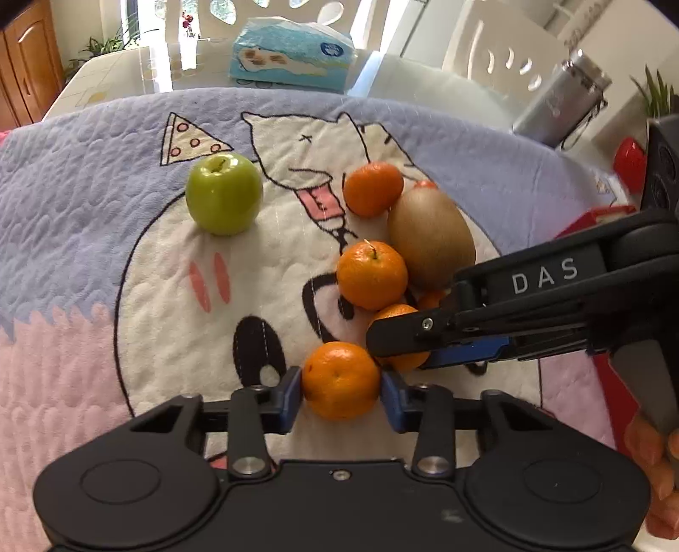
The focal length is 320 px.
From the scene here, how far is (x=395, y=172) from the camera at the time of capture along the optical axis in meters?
0.189

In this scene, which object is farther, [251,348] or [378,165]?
[378,165]

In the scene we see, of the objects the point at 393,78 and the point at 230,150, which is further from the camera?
the point at 393,78

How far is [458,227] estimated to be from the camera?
0.172 metres

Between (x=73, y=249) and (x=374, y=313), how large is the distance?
0.645ft

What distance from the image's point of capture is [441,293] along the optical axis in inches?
7.23

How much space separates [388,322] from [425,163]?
0.179 m

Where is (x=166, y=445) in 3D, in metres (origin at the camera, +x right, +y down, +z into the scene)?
(-0.042, 0.036, 0.063)

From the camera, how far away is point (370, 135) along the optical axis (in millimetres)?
239

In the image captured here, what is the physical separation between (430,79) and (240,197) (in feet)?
1.313

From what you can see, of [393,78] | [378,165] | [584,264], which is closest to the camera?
[584,264]

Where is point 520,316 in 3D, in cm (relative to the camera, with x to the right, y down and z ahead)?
(5.3, 0.5, 8.2)

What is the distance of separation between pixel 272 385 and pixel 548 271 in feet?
0.438

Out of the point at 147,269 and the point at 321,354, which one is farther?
the point at 147,269

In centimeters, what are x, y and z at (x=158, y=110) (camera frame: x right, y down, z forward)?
(-14.6, -15.1, 19.1)

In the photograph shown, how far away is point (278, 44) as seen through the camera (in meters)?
0.244

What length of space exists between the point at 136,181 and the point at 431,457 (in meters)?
0.225

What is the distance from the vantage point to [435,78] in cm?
38.7

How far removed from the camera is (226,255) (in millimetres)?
174

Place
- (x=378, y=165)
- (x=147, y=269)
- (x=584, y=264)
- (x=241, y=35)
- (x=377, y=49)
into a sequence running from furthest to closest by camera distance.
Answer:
(x=377, y=49) → (x=241, y=35) → (x=378, y=165) → (x=147, y=269) → (x=584, y=264)

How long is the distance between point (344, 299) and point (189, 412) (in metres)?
0.117

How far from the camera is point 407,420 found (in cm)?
9.8

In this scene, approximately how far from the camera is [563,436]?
6.0 centimetres
